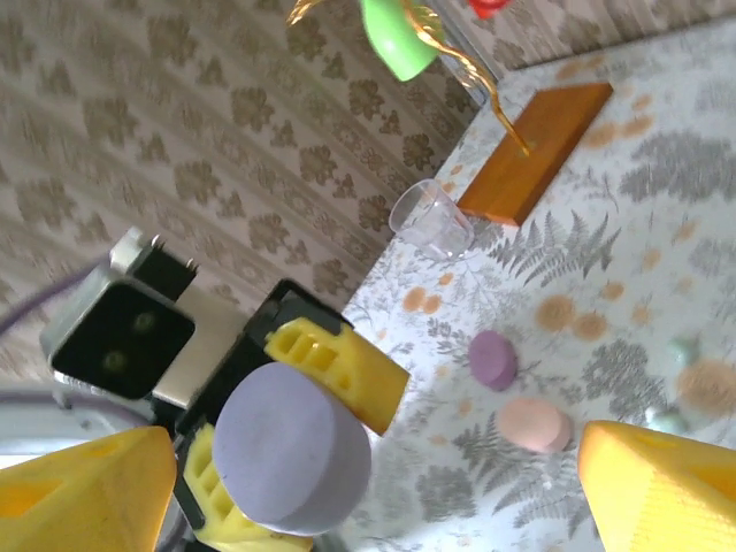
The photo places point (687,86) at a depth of 47.7 centimetres.
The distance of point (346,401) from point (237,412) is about 3.7 centimetres.
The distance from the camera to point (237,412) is 14.8 centimetres.
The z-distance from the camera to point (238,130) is 68.8 centimetres.
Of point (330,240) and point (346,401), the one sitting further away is point (330,240).
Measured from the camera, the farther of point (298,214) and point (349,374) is point (298,214).
